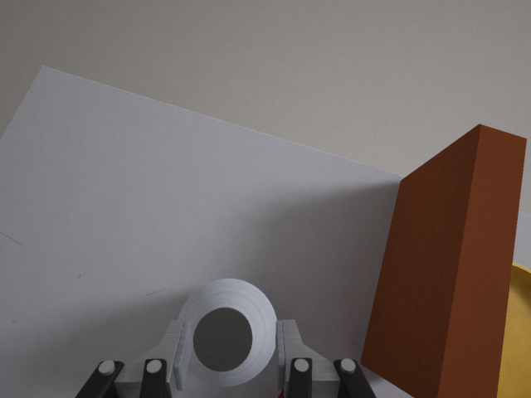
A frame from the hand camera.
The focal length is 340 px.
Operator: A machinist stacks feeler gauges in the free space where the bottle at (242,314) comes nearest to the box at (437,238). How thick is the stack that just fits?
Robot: Roughly 86 millimeters
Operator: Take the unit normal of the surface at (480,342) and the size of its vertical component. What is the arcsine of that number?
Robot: Roughly 90 degrees
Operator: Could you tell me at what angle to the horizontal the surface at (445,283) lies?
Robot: Roughly 90 degrees
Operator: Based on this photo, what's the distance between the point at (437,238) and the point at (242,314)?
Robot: Roughly 145 millimeters
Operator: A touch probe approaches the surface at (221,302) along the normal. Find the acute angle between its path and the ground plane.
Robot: Roughly 34 degrees
